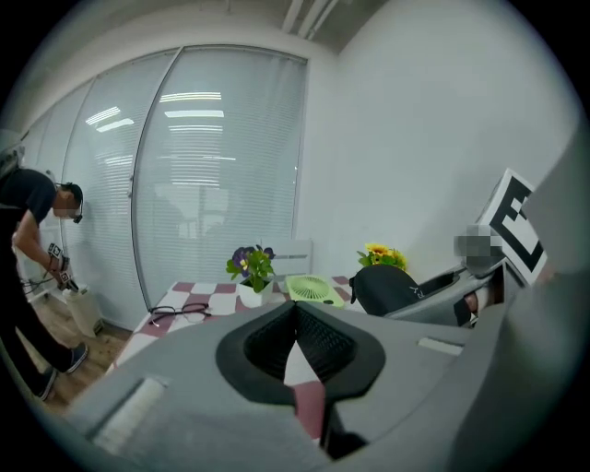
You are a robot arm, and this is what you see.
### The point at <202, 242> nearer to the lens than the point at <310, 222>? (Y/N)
Y.

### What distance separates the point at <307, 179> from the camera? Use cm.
85.8 cm.

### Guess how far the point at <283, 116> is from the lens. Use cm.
75.2 cm.

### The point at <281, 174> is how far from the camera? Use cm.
81.8 cm.

